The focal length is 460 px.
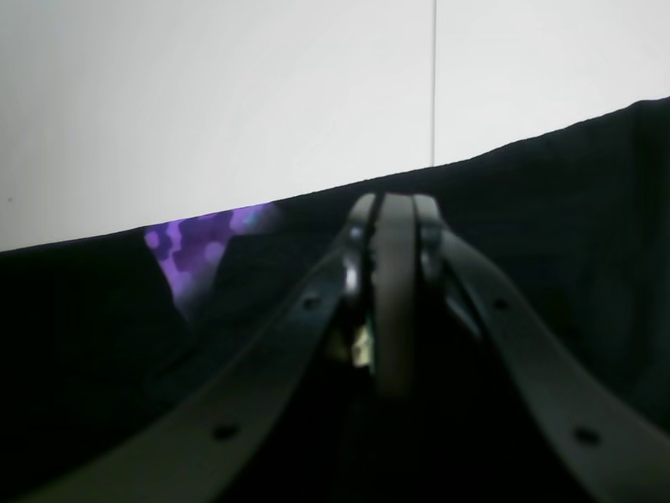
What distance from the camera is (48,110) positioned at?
0.392m

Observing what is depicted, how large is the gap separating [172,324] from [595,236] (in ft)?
0.740

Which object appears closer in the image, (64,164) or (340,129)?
(340,129)

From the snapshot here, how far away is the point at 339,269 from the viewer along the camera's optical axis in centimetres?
9.4

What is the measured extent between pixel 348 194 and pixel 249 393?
6.97 inches

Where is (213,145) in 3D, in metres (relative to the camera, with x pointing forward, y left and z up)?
(0.294, 0.072, 0.064)

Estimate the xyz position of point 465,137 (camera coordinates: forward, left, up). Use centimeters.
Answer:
(21.3, -6.2, 5.4)

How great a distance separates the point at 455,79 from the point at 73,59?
1.039ft

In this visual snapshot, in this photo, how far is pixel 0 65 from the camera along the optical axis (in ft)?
1.467

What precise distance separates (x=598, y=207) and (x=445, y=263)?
11.7 centimetres

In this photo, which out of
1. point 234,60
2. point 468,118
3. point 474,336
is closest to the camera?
point 474,336

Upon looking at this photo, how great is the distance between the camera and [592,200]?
176 mm

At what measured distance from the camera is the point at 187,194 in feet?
0.965

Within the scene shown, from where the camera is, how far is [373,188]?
230 millimetres

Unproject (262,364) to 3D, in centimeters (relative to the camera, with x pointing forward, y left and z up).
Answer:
(7.3, 1.1, -1.8)

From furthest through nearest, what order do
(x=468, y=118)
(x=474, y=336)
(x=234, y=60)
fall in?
(x=234, y=60) → (x=468, y=118) → (x=474, y=336)

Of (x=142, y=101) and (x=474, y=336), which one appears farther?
(x=142, y=101)

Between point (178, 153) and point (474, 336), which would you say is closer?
point (474, 336)

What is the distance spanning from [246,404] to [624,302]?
15.6cm

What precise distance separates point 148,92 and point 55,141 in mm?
93

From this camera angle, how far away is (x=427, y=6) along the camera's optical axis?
9.54 inches

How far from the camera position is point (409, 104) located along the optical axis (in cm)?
23.2

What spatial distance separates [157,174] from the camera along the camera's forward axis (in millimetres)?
312
